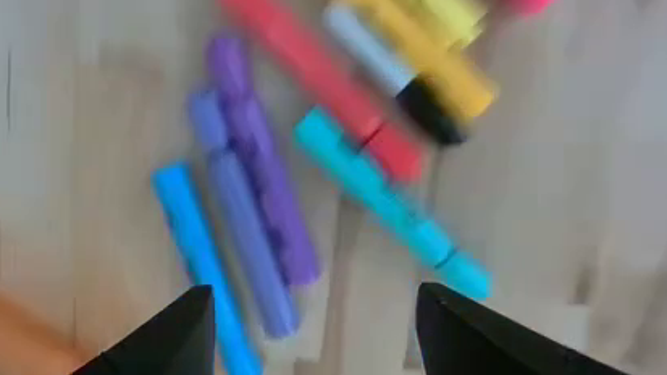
Q1. depth from camera for the surface at (369, 231)
Report lengths in cm.
A1. 26.3 cm

Q2. What's the distance from my viewpoint to the surface at (276, 147)? Report lengths in cm.
A2. 25.2 cm

Q3. Give the depth of the surface at (136, 152) relative to the camera. Report lengths in cm.
A3. 25.1 cm

Q4. Could you estimate how far the surface at (404, 92) is from the camera? Report lengths in cm.
A4. 24.8 cm

